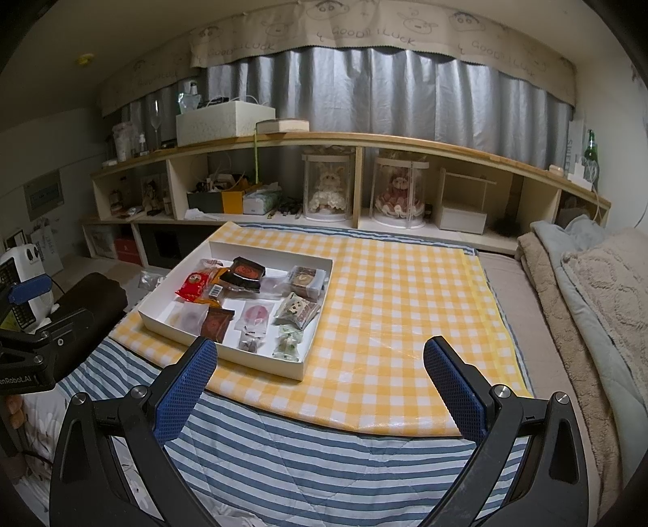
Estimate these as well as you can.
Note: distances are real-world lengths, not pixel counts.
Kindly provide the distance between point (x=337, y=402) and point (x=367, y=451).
roughly 79 millimeters
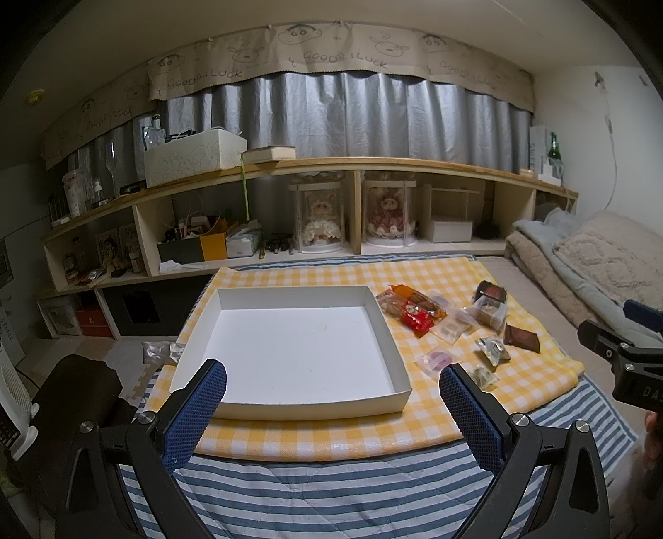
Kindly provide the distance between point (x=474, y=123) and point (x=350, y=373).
roughly 1110 millimeters
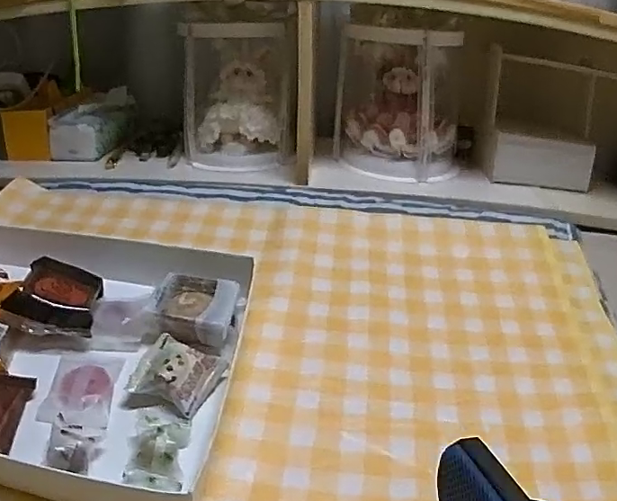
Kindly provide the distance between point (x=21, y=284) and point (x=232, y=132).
roughly 385 millimeters
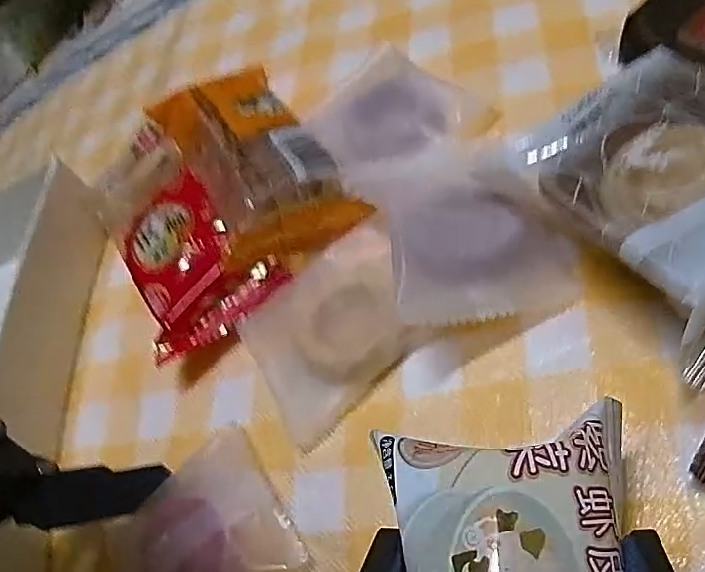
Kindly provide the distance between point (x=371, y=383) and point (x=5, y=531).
roughly 160 millimeters
